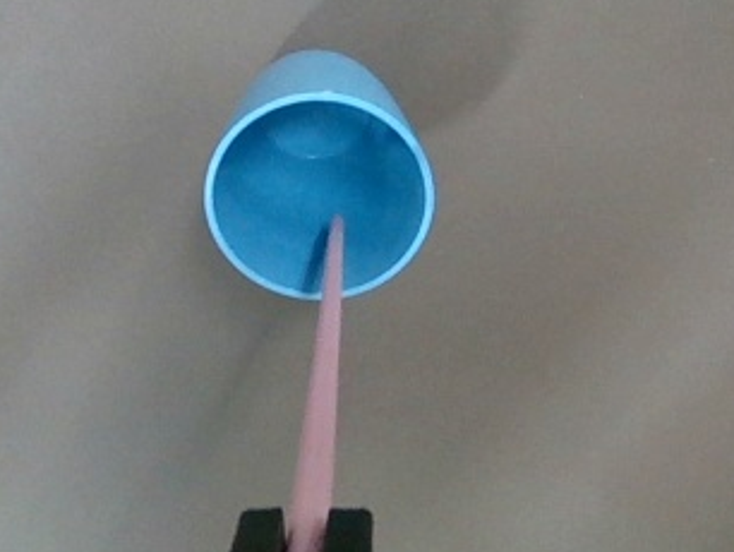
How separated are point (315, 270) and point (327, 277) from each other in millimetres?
58

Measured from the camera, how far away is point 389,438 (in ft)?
1.626

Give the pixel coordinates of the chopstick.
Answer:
(317,418)

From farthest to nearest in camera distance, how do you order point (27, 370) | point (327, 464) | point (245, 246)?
point (27, 370) > point (245, 246) > point (327, 464)

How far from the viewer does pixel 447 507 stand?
521mm

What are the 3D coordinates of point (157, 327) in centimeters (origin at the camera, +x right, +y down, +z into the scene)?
(-10.2, 2.5, 45.3)

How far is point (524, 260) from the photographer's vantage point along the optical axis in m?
0.452

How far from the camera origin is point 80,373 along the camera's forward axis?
1.516 ft

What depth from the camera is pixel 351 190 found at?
1.268ft

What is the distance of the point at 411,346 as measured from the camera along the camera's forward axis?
47.0 cm

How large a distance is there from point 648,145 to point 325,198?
156mm

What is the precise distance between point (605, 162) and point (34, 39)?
0.259 metres

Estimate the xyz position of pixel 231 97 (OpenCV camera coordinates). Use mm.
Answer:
(-59, -78, 402)

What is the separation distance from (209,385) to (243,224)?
150 mm

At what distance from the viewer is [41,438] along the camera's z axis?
47.9 cm

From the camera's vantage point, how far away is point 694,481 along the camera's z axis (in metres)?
0.526

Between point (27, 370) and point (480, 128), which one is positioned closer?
point (480, 128)

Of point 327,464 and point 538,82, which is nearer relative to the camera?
point 327,464
